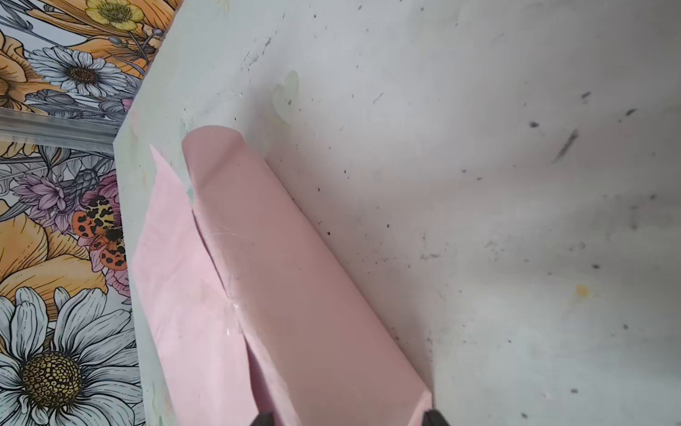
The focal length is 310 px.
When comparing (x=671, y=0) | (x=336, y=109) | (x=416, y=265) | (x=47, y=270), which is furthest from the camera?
(x=47, y=270)

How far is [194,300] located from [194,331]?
0.016 metres

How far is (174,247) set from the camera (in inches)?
7.06

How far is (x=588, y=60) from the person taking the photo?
11.2cm

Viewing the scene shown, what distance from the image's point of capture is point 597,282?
105 mm

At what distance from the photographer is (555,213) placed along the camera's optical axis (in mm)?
116

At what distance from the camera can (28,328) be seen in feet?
1.834

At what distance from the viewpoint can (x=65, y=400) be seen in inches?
22.23

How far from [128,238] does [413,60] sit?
2.124 ft

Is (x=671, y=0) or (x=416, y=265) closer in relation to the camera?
(x=671, y=0)

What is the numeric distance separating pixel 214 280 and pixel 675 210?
174 millimetres

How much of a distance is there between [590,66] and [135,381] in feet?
2.788

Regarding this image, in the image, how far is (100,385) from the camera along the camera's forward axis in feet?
1.980

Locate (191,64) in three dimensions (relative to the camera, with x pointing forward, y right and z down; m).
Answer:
(0.362, -0.163, -0.149)

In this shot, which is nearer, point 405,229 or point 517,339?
point 517,339

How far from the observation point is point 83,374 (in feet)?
1.940

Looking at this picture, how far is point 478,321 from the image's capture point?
13.4cm

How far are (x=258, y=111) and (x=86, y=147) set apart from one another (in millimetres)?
632

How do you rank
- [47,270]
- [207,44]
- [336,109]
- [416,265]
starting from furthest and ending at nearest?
[47,270] → [207,44] → [336,109] → [416,265]

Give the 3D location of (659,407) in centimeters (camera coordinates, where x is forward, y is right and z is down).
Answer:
(9.1, 10.6, 6.0)

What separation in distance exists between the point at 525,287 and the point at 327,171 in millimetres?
132

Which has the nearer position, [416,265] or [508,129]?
[508,129]

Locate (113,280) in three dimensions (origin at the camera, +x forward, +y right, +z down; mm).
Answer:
(664, -490, 138)
